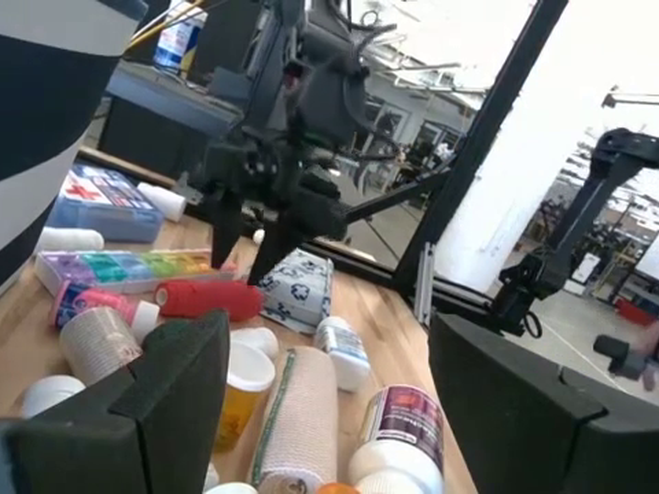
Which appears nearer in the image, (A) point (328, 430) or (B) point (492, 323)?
(A) point (328, 430)

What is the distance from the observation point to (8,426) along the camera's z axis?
32mm

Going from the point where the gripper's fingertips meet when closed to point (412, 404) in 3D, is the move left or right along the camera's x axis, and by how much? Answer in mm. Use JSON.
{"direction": "right", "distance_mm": 70}

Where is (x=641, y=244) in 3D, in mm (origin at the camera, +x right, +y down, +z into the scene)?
(2856, -17, 4327)

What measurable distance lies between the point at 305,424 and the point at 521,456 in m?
0.27

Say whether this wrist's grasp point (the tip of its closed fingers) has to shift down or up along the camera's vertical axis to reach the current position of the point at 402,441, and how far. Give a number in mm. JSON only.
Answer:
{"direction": "down", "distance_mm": 126}

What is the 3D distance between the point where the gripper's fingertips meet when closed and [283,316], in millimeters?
492

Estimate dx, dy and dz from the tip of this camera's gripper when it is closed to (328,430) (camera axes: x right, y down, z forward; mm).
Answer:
(-1, 116, 218)

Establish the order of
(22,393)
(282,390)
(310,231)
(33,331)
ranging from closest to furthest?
(22,393), (33,331), (282,390), (310,231)

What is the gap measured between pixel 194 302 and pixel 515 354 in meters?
0.37

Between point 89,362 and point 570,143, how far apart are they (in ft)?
11.94

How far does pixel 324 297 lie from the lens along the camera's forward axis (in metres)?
0.63

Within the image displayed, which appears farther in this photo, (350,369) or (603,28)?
(603,28)

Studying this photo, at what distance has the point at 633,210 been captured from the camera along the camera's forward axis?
4373mm

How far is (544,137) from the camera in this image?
10.899 ft

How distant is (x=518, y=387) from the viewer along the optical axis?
0.241 ft

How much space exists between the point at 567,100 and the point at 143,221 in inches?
135.80

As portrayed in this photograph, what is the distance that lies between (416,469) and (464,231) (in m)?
3.41

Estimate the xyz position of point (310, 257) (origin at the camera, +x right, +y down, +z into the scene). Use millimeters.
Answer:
(-33, 17, 731)

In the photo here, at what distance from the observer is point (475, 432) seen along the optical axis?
0.283 feet

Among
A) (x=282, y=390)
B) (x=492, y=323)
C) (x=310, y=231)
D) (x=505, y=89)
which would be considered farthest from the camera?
(x=492, y=323)

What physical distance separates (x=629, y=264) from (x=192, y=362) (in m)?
5.15

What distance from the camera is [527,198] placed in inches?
134.17

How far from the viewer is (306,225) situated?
419 mm

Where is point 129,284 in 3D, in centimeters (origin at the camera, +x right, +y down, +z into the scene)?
(-18.7, 3.5, 39.9)

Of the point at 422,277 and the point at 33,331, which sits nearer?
the point at 33,331

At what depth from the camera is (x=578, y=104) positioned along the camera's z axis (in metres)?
3.26
